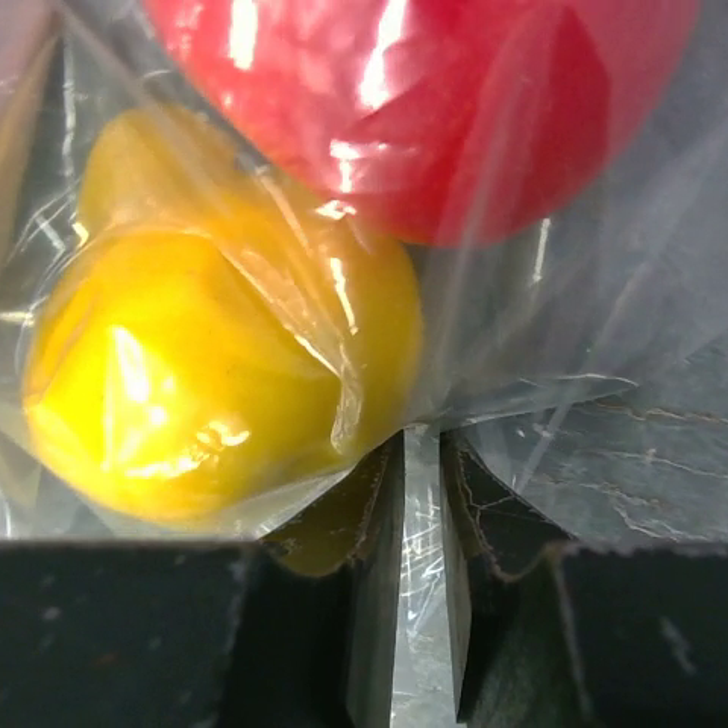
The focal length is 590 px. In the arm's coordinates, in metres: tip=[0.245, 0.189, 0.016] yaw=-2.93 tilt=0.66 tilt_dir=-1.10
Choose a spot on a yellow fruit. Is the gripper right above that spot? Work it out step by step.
Yellow fruit: at (223, 357)
Going straight down, the gripper lands at: (420, 432)
Gap right in the image ≈ -0.022 m
Gap up in the image ≈ 0.031 m
Image right, in the arm's axes = (cos(yaw), sin(yaw)) = (cos(-2.93), sin(-2.93)) = (-0.978, -0.210)
Image up, in the arm's axes = (-sin(yaw), cos(yaw)) = (0.210, -0.978)
Move = gap right × image right + gap up × image up = -0.022 × (-0.978, -0.210) + 0.031 × (0.210, -0.978) = (0.028, -0.026) m
New position = tip + move = (0.245, 0.189) + (0.028, -0.026) = (0.273, 0.163) m
Length of the move = √(0.028² + (-0.026)²) = 0.038 m
Lined up (within 0.02 m)? 0.038 ≥ 0.02, so no
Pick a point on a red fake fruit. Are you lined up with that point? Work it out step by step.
Red fake fruit: at (452, 117)
Going straight down, the gripper lands at: (420, 432)
Gap right in the image ≈ 0.014 m
Gap up in the image ≈ 0.069 m
Image right, in the arm's axes = (cos(yaw), sin(yaw)) = (cos(-2.93), sin(-2.93)) = (-0.978, -0.210)
Image up, in the arm's axes = (-sin(yaw), cos(yaw)) = (0.210, -0.978)
Move = gap right × image right + gap up × image up = 0.014 × (-0.978, -0.210) + 0.069 × (0.210, -0.978) = (0.001, -0.070) m
New position = tip + move = (0.245, 0.189) + (0.001, -0.070) = (0.246, 0.119) m
Length of the move = √(0.001² + (-0.070)²) = 0.070 m
Lined up (within 0.02 m)? 0.070 ≥ 0.02, so no
